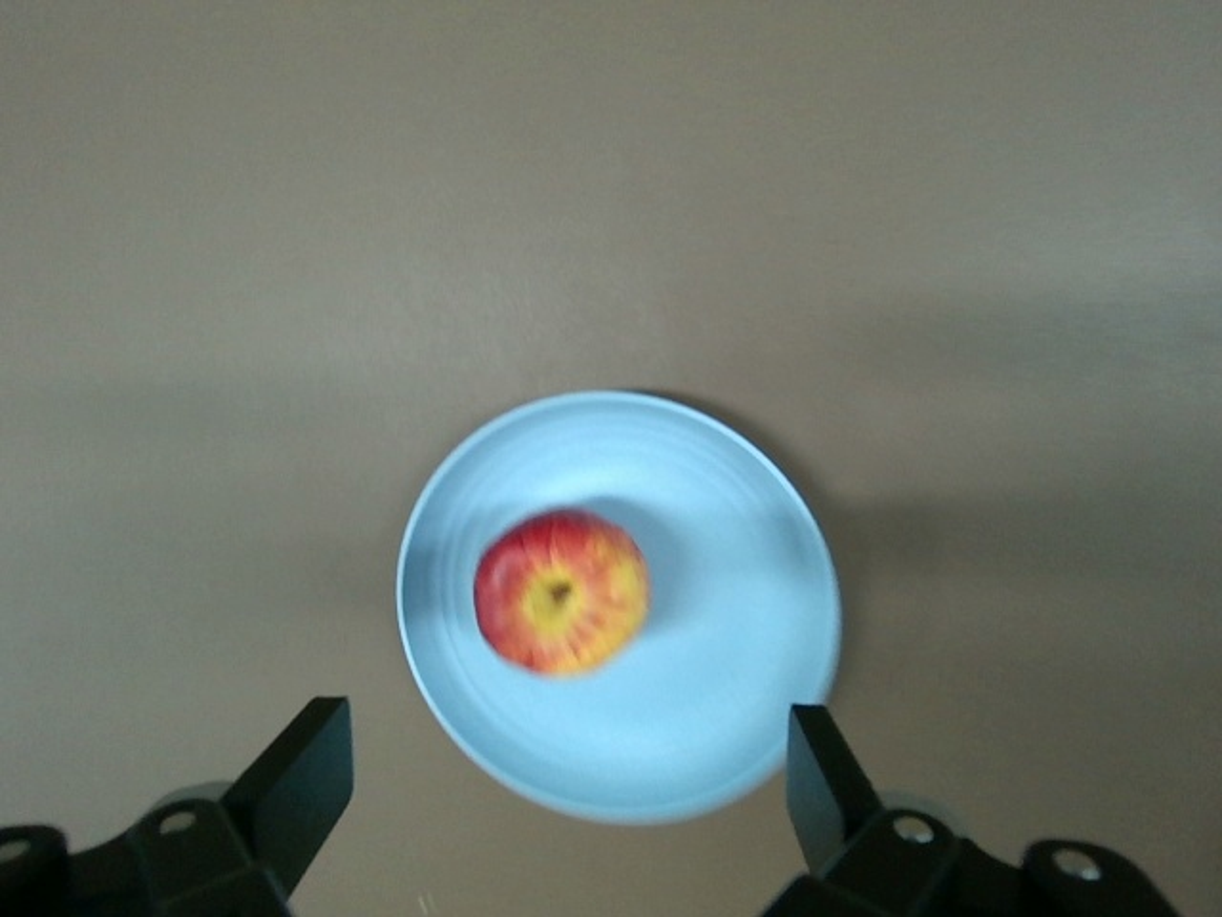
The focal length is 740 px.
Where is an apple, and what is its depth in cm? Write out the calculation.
Position in the image: (562, 581)
Endpoints: (474, 591), (648, 591)
Span in the image = 648 - 474 = 174 px
Real span ≈ 7.0 cm
Distance = focal length × real span / span in the image = 740 × 7.0 / 174 = 29.8 cm
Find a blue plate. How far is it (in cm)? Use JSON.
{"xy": [669, 734], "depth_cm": 35.1}
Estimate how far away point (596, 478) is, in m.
0.341
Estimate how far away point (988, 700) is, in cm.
33.4
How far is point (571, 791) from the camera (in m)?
0.353
